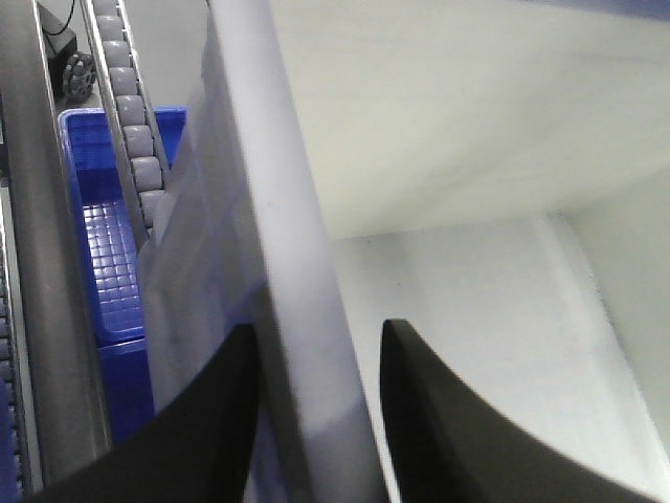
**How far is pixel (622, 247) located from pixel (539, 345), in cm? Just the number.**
10.3

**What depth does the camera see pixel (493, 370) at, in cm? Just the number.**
37.7

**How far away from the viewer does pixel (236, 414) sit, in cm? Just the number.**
8.7

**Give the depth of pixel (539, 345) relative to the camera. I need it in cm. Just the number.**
40.0

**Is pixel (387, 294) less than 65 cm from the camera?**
Yep.

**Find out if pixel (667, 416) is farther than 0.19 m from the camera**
Yep.

